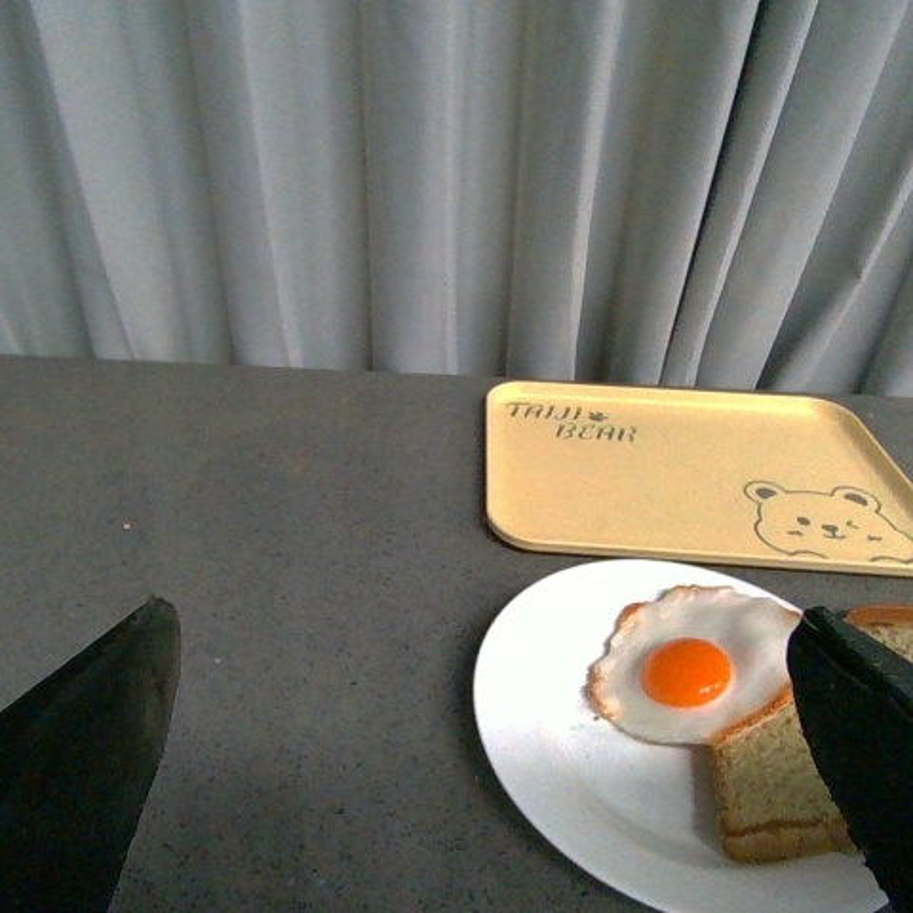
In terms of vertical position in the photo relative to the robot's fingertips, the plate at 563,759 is further down.
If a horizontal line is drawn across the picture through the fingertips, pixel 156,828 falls below it.
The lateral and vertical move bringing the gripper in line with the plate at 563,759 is 63mm right and 224mm down.
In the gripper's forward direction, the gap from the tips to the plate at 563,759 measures 159mm.
